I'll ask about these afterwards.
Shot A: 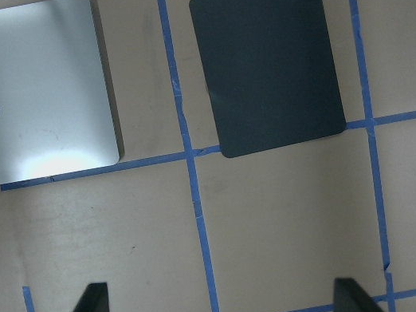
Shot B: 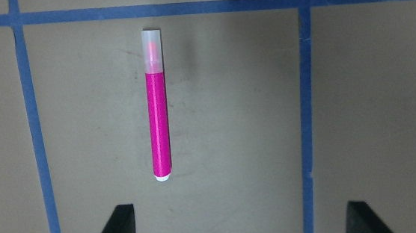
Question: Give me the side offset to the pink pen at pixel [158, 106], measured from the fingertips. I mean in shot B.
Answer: left by 5.9 cm

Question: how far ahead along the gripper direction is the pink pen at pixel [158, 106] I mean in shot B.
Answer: roughly 14.0 cm

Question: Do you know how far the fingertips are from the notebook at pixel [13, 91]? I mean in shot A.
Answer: roughly 41.3 cm

